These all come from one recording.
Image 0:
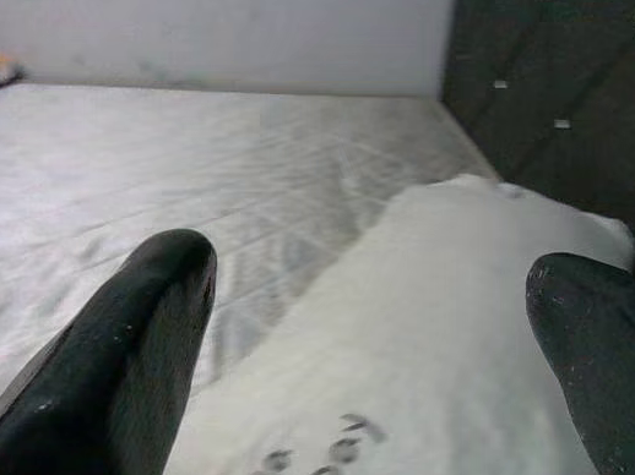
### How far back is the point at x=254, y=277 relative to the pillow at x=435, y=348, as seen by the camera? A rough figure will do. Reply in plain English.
325 mm more distance.

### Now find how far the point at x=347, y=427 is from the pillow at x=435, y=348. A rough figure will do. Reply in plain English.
My estimate is 92 mm.

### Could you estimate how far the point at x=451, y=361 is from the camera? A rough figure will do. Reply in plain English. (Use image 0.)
367 mm, roughly.

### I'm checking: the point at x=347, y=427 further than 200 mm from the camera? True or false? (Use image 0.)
true

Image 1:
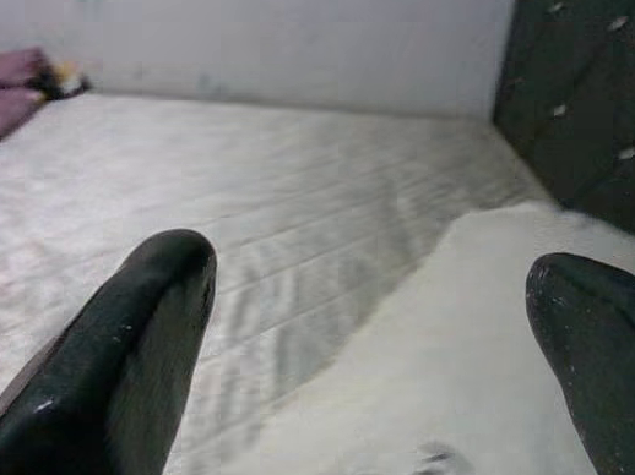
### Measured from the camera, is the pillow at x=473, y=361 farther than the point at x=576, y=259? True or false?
true

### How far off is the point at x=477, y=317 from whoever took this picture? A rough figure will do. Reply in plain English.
That's 444 mm.

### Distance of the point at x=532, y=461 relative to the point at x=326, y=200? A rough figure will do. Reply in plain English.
roughly 680 mm

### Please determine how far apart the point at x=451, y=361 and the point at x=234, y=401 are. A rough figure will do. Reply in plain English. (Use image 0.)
Estimated: 169 mm.

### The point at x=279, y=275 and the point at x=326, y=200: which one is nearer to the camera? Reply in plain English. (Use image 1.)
Looks like the point at x=279, y=275.

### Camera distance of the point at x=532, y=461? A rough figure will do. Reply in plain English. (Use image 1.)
I'd say 321 mm.

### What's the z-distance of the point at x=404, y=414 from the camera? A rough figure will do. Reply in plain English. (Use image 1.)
365 mm.

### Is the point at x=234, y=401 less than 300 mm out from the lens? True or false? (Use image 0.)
false

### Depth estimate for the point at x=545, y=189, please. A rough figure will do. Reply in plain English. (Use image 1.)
The camera is 1014 mm from the point at x=545, y=189.

